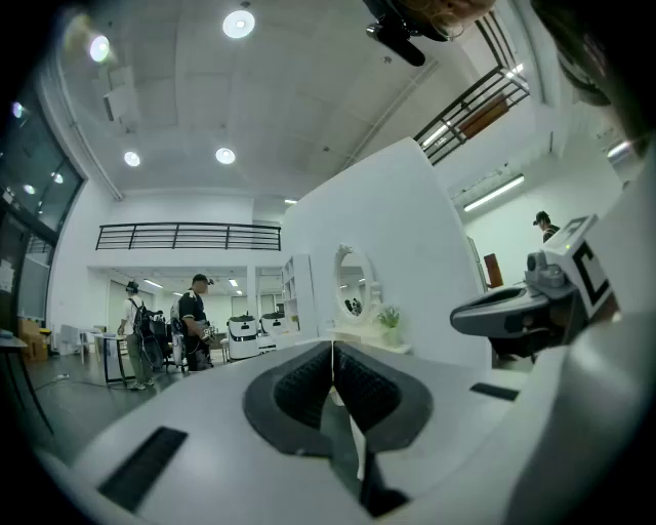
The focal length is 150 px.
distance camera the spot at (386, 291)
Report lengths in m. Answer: Estimated at 1.001m.
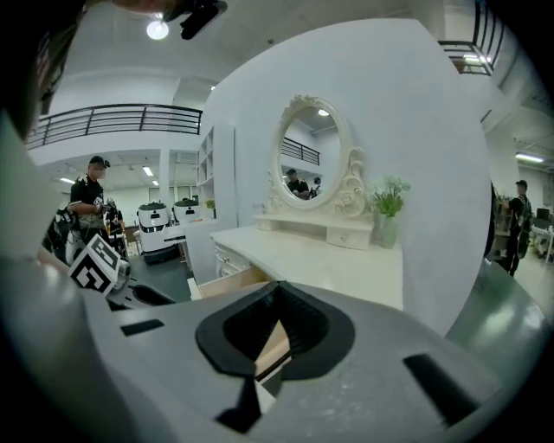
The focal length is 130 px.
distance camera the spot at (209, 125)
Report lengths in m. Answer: Estimated at 2.179m.
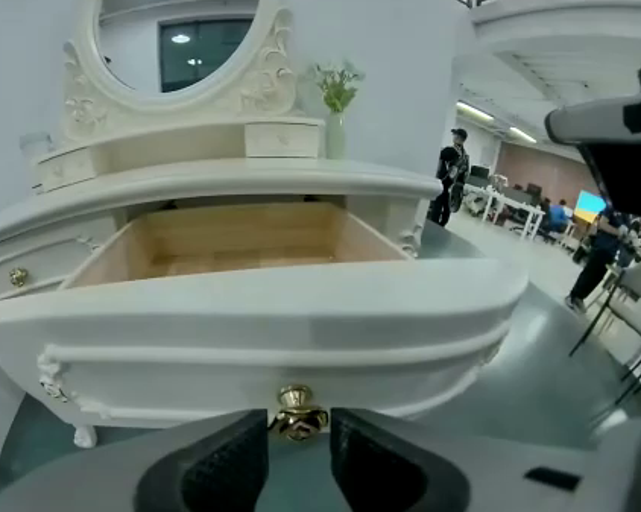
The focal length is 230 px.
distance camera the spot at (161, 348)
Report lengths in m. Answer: Estimated at 0.084m.
